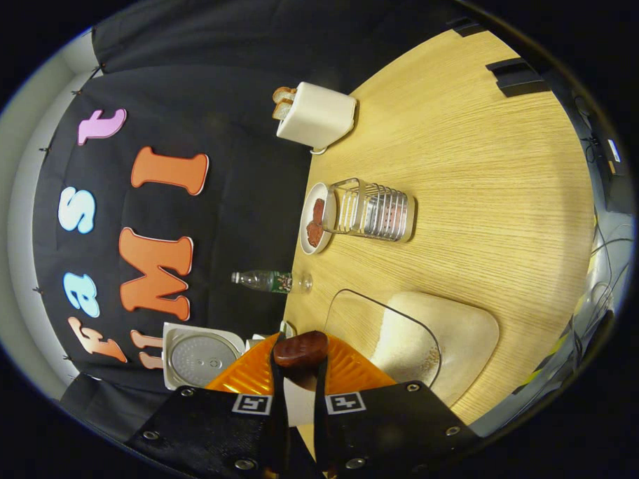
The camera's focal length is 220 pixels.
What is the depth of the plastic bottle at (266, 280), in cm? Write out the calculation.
Real size ≈ 22.2 cm
Endpoints: (231, 277), (311, 285)
Size in the image = √((311 - 231)² + (285 - 277)²) = 80 px
Distance from the camera = focal length × real size / size in the image = 220 × 22.2 / 80 = 61.0 cm
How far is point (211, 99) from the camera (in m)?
0.68
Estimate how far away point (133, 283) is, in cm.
68.9
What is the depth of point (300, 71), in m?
0.67
